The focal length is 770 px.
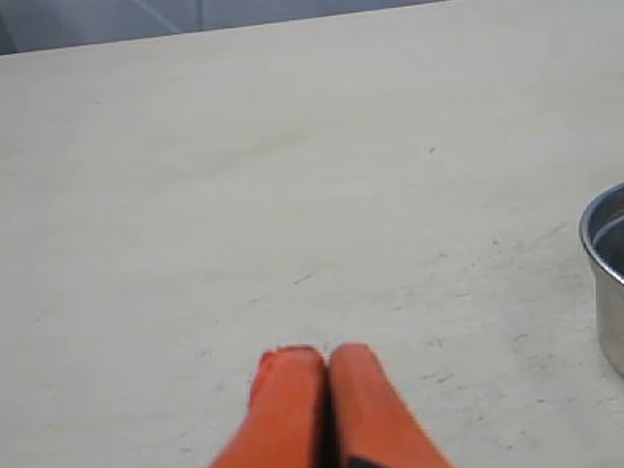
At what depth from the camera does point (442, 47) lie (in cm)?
58.6

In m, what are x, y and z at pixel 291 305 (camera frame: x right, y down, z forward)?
(-0.010, 0.035, 0.381)

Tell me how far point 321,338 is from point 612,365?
0.126 m

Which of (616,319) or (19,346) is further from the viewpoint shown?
(19,346)

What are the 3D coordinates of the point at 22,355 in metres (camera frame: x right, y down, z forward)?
(-0.139, 0.058, 0.378)

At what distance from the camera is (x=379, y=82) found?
553 millimetres

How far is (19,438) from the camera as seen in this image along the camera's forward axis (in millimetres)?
338

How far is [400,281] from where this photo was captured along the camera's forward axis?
384mm

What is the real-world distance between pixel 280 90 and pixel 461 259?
0.230m

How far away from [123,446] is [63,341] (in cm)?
7.7

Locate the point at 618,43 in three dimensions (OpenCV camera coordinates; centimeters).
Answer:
(22.1, -13.8, 55.5)

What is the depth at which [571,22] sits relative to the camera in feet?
1.934

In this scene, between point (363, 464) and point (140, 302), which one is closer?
point (363, 464)

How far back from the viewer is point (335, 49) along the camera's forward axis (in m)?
0.607

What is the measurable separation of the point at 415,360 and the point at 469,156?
166 millimetres

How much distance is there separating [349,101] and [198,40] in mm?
185

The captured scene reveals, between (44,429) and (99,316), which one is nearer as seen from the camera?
(44,429)

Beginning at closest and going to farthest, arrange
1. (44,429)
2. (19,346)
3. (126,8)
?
(44,429), (19,346), (126,8)

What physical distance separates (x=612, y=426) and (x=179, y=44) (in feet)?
1.563

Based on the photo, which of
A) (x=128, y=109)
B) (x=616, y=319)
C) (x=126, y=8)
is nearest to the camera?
(x=616, y=319)

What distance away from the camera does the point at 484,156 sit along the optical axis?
0.462 m

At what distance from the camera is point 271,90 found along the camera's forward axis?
1.854 feet

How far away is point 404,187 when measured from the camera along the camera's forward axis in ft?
1.466
